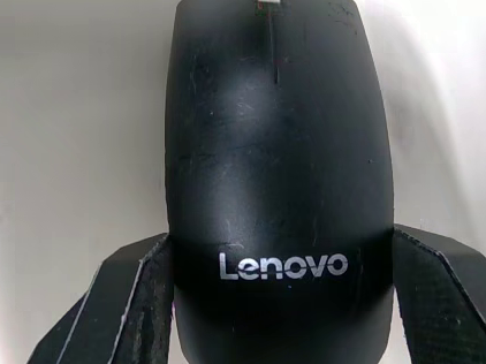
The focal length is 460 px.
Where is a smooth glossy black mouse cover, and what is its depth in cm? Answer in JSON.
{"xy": [280, 167], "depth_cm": 9.1}
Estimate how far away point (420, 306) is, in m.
0.08
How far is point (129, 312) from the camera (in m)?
0.07
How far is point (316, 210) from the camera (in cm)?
9.0
